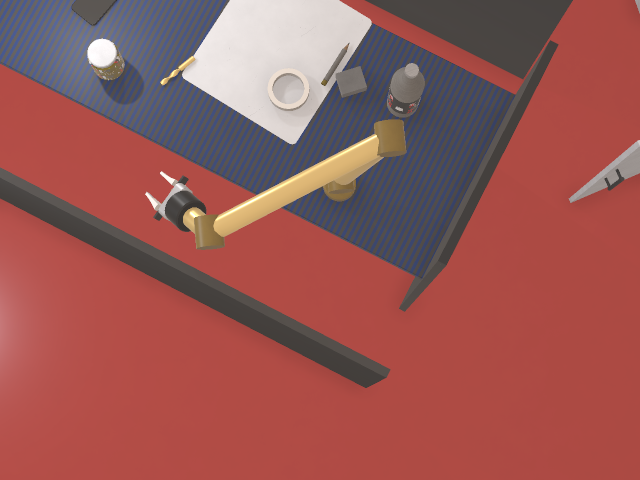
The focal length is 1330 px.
Guess how far the marker at (335, 65) is from the lens. No need to be exact. Don't use digits.
Answer:
Three hundred nineteen centimetres
Tell me the distance from the viewpoint to the bottle at (405, 91). No need to be exact. Don't use digits.
Answer:
Two hundred ninety-eight centimetres
Range to the block at (351, 81)? No need to be exact. Don't use digits.
Answer:
Three hundred seventeen centimetres
